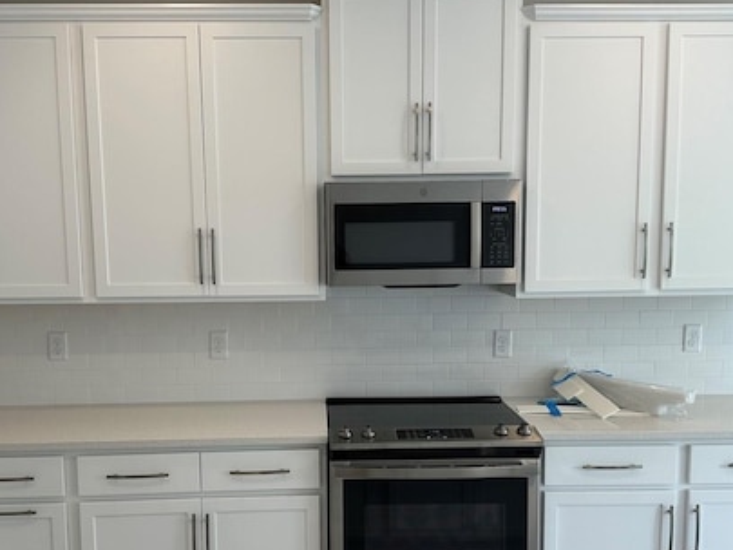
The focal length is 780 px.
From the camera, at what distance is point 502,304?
331 centimetres

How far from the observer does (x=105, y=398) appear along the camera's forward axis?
3.22 meters

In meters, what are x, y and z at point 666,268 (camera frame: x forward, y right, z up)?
(3.00, 1.14, 0.02)

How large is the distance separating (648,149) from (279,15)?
1.44 metres

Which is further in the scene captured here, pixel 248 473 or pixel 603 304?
pixel 603 304

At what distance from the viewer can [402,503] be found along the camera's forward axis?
2.70 m

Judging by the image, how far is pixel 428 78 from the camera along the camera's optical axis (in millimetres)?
2895

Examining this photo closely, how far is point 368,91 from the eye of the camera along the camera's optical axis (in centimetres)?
289

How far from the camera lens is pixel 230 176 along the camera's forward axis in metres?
2.89

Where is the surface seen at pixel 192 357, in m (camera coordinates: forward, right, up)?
(3.24, -0.73, -0.35)

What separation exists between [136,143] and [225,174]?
340 mm

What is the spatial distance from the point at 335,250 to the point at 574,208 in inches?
35.8

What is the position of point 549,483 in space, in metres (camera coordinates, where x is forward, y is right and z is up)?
(2.76, 0.65, -0.74)

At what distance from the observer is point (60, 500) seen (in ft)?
8.75

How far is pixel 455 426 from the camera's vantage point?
2.83 meters

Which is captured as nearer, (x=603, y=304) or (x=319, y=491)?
(x=319, y=491)

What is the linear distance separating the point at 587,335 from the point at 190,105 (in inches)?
73.1

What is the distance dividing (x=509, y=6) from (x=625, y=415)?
158cm

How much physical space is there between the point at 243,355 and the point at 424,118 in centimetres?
121

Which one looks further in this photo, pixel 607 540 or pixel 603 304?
pixel 603 304

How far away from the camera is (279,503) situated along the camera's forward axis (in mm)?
2719
